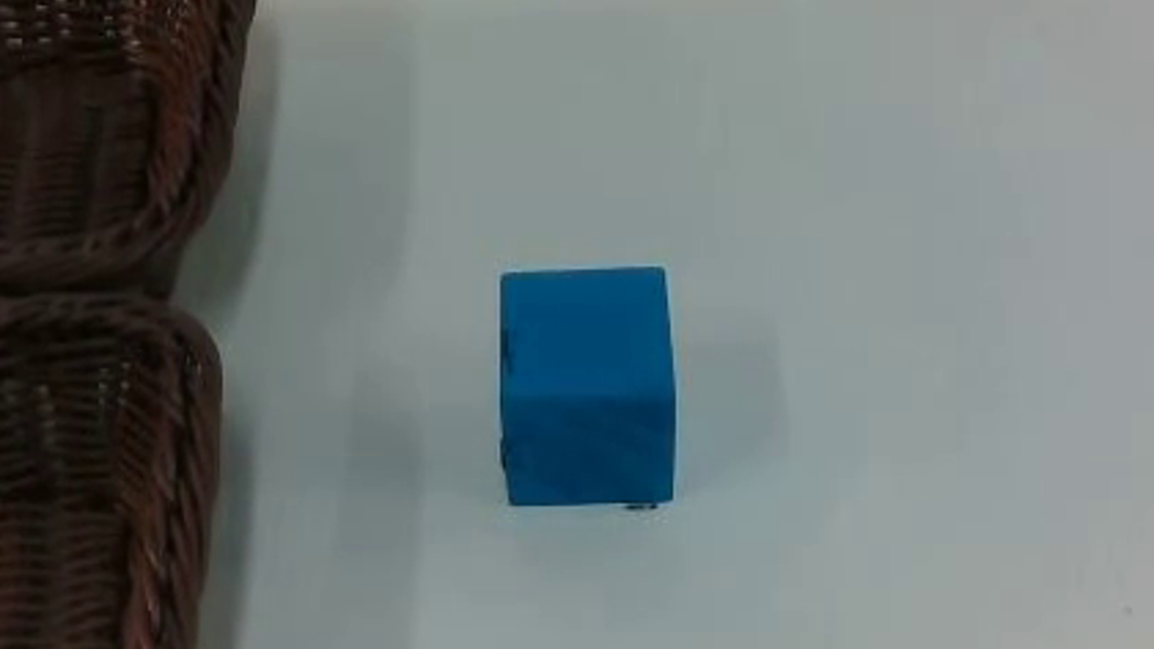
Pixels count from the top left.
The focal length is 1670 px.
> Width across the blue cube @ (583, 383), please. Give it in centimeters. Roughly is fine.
The blue cube @ (583, 383): about 5 cm.
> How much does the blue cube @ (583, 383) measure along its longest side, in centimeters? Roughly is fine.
That's around 7 cm.
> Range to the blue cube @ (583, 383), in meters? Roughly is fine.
The depth is 0.45 m.
